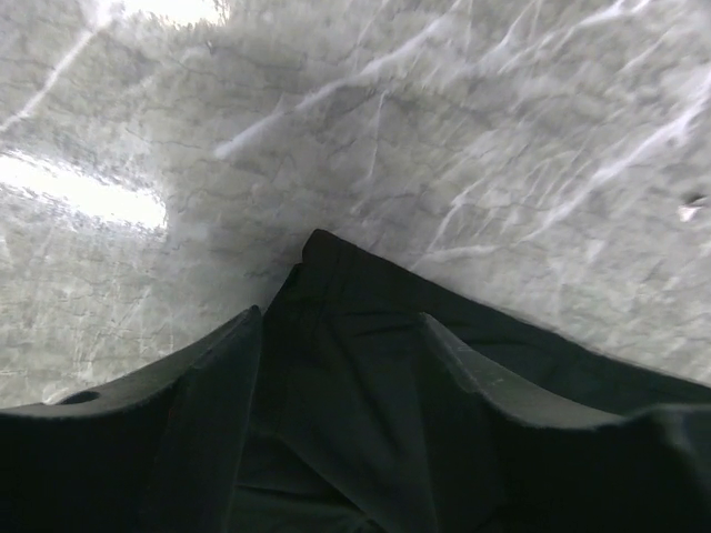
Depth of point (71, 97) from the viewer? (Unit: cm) The camera is 12cm from point (71, 97).
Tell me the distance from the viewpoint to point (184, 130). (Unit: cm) It's roughly 13cm from the lens.
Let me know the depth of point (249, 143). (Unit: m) Close to 0.14m.
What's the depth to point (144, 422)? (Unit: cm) I'd say 7cm.
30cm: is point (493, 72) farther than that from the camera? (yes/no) No
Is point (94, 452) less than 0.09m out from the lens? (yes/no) Yes
